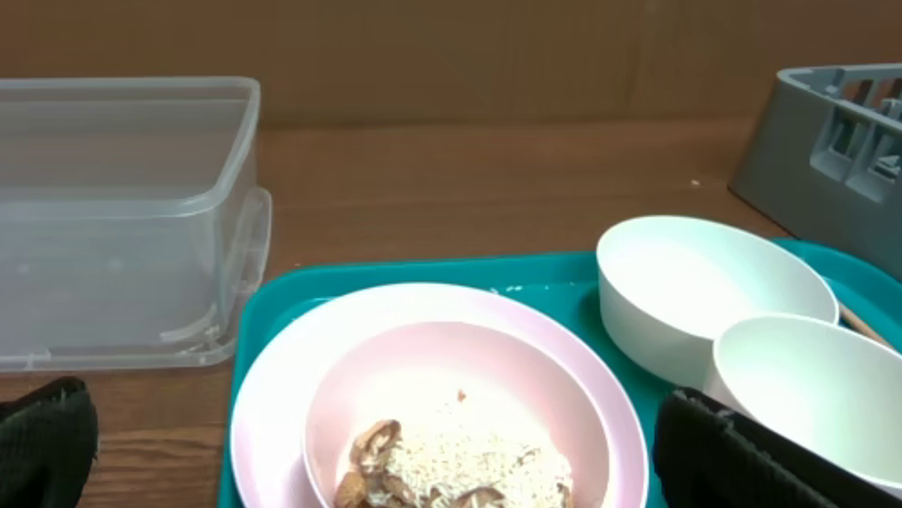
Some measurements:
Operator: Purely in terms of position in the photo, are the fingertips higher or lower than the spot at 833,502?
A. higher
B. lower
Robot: A.
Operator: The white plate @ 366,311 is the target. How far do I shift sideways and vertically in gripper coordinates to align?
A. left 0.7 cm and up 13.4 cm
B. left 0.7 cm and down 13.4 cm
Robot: B.
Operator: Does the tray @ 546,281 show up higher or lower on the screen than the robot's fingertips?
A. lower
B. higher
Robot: B.
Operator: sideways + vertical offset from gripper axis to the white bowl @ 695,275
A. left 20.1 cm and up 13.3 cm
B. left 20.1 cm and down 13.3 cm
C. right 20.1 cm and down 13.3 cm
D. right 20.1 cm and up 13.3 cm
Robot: C.
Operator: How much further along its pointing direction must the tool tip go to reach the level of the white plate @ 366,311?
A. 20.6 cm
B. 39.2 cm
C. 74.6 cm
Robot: A.
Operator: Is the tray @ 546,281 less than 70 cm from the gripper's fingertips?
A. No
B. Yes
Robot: B.
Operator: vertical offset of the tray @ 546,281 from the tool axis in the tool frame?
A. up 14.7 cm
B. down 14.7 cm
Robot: B.
